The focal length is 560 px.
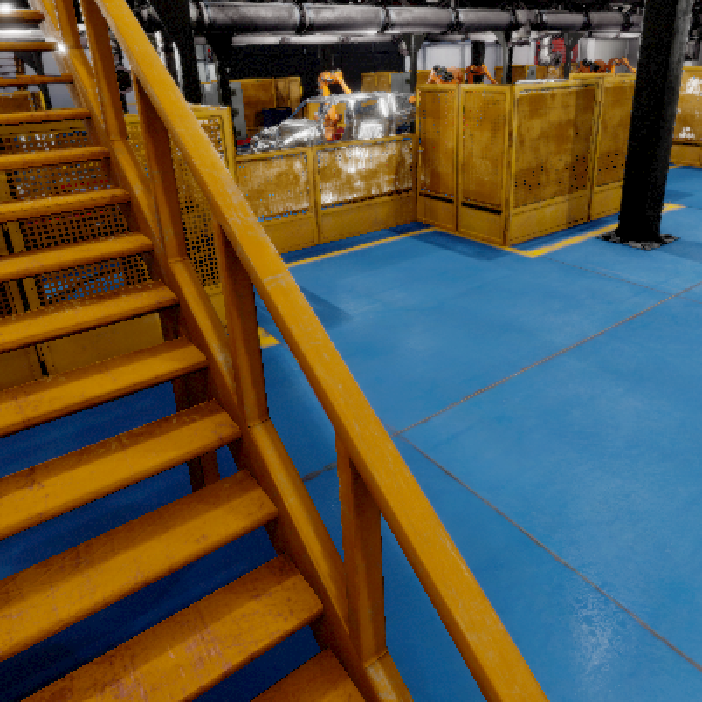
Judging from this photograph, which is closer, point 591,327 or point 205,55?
point 591,327

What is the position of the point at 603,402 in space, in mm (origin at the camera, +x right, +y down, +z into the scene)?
(2010, 383, 4459)

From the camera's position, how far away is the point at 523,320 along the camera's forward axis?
5.82 meters

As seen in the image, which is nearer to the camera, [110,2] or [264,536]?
[110,2]

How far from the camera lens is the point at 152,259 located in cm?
286

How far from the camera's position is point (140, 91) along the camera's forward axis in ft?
7.43

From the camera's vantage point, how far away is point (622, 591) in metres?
3.02

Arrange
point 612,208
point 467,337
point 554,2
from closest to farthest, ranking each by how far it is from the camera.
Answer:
point 467,337
point 612,208
point 554,2

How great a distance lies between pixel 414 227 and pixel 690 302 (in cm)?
439

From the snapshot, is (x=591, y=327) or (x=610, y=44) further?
(x=610, y=44)

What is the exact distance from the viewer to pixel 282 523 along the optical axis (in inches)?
89.3

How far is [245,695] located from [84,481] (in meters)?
1.28

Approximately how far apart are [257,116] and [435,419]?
18.9 m

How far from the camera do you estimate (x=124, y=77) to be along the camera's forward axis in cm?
1244

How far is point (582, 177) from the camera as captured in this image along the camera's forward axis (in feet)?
28.6

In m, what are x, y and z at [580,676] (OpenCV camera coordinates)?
(1.03, 1.42, 2.67)

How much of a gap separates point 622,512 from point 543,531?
1.72 feet

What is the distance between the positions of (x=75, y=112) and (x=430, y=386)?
328cm

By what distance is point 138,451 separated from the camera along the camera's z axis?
2300 millimetres

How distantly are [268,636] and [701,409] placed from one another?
3.76 meters

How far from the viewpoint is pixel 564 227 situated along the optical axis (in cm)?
863

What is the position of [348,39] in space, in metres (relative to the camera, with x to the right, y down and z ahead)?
(-0.07, -9.25, 15.42)

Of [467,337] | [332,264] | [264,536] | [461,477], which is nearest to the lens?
[264,536]
